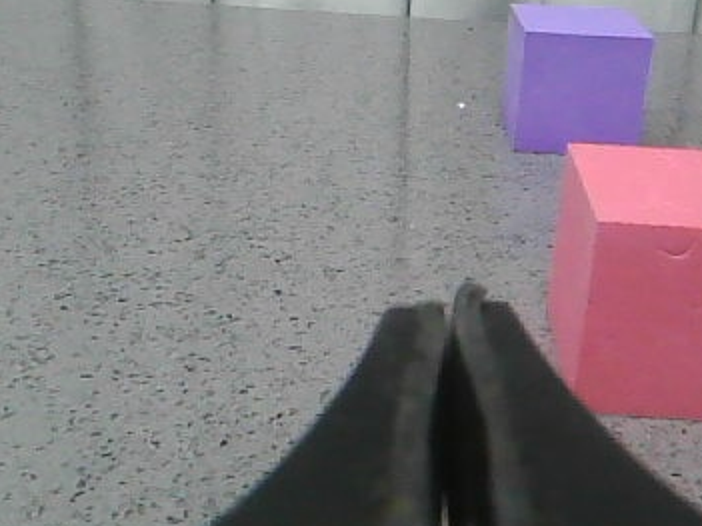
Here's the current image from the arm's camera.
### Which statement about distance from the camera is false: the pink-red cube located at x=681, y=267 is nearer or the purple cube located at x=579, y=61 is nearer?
The purple cube is nearer

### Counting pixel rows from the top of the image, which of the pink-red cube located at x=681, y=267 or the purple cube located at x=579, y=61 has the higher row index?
The pink-red cube

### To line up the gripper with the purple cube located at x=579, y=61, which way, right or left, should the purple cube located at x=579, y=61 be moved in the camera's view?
Left

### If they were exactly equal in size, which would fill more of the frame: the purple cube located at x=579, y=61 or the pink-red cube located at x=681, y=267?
The pink-red cube

